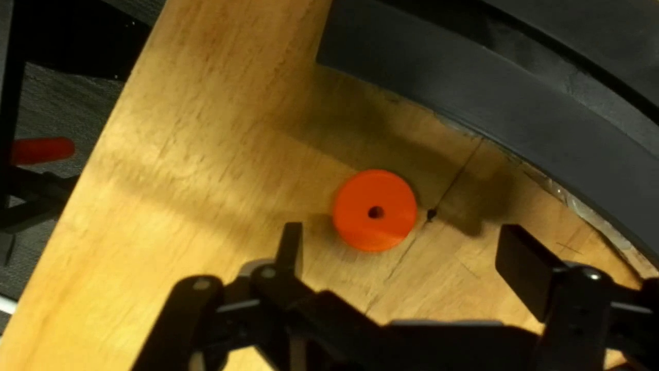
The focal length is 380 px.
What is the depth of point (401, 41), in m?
0.130
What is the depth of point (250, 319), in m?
0.113
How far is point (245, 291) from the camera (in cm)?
11.3
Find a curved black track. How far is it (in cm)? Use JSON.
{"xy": [478, 98], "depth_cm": 13.4}
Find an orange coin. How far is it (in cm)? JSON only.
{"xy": [375, 226], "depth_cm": 16.7}
